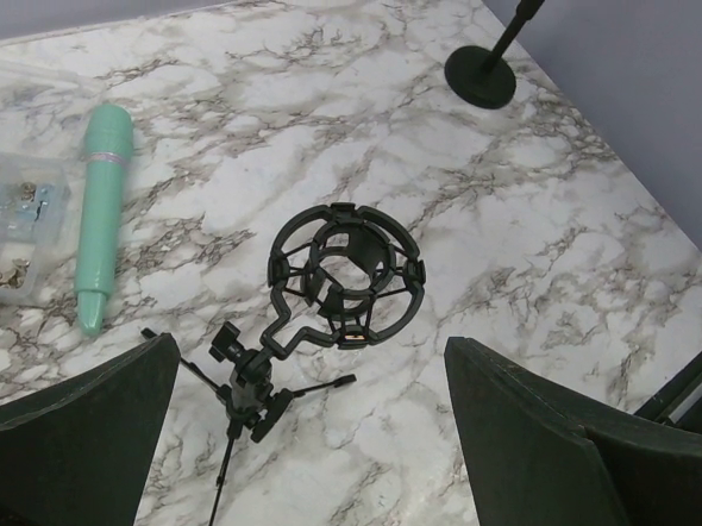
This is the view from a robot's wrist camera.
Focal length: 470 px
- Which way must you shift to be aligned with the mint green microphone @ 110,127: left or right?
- Going by the photo, left.
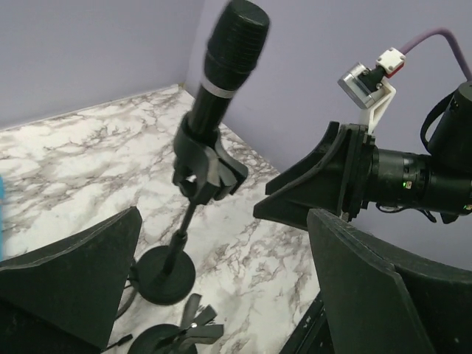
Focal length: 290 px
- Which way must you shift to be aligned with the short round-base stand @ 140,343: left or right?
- Going by the photo, left.
